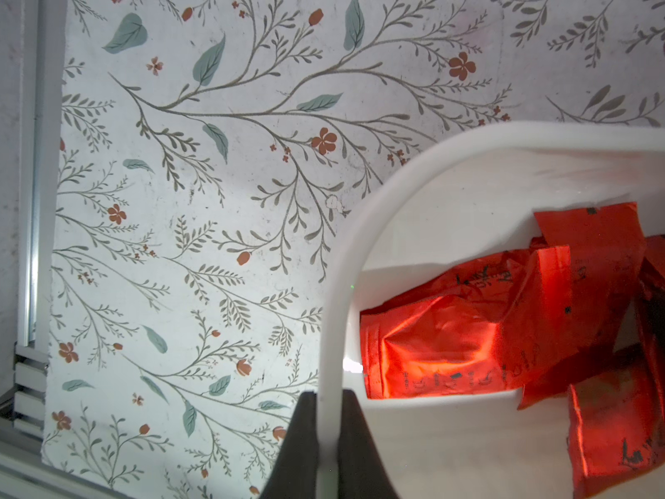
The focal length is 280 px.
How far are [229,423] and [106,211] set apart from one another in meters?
0.184

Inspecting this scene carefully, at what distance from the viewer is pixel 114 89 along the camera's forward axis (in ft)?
0.659

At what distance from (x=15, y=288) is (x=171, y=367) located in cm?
18.8

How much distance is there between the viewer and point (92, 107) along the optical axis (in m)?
0.206

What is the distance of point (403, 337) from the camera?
146mm

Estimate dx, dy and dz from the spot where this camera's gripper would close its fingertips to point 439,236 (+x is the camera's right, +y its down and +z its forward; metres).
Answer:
(0.060, -0.057, 0.066)

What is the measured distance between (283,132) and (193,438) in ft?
0.794

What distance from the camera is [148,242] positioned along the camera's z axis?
215mm

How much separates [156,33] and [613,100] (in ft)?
0.939

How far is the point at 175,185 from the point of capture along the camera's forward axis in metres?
0.205

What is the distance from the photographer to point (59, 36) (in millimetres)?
214

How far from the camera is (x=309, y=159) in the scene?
18.7 centimetres

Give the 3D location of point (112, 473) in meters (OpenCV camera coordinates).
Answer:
(-0.200, 0.191, 0.258)

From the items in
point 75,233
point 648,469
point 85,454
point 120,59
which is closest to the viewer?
point 648,469

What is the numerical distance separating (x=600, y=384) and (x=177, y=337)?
0.890 feet

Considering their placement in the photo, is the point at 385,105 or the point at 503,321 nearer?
the point at 503,321

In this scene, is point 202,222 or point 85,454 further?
point 85,454

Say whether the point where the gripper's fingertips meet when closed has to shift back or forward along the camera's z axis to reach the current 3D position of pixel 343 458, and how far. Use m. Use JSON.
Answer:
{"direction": "back", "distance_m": 0.033}

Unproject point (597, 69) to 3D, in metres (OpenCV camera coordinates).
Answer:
(0.149, -0.095, 0.154)

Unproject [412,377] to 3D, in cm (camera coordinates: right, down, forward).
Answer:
(4.2, 6.3, 14.8)

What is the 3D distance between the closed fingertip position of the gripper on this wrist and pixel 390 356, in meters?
0.057

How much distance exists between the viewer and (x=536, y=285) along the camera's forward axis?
146 mm

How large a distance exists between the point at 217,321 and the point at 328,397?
16.6cm

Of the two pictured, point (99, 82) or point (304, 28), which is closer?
point (304, 28)

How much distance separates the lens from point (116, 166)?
21.0 cm

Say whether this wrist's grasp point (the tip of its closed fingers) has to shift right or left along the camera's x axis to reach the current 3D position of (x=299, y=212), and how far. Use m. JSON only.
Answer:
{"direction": "left", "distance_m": 0.025}

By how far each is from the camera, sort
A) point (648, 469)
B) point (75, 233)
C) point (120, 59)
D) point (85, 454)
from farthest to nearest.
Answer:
1. point (85, 454)
2. point (75, 233)
3. point (120, 59)
4. point (648, 469)
